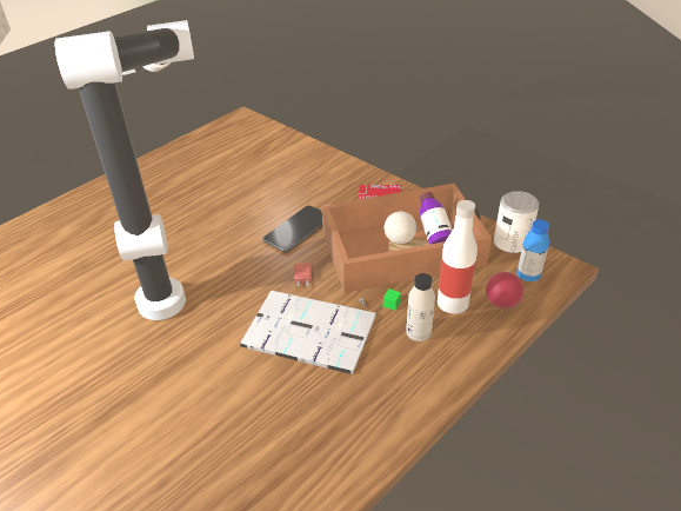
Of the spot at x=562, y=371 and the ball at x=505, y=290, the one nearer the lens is the ball at x=505, y=290.
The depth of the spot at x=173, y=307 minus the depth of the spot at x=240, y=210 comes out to -0.28 m.
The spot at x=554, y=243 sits 2.83 m from the camera.
